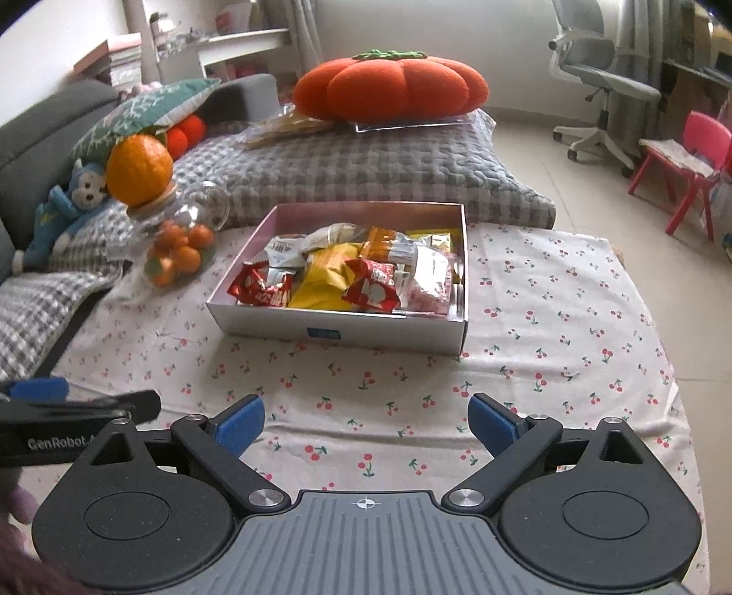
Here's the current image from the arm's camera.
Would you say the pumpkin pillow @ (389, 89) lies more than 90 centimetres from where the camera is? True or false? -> false
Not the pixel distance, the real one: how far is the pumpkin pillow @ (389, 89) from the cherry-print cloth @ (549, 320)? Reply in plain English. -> approx 40.5 centimetres
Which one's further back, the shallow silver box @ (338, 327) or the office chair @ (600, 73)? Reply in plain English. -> The office chair is the farther one.
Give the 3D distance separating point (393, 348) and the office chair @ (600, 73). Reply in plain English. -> Straight line: 162.7 centimetres.
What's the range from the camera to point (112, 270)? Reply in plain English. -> About 45.0 centimetres.
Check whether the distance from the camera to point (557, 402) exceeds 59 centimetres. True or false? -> false
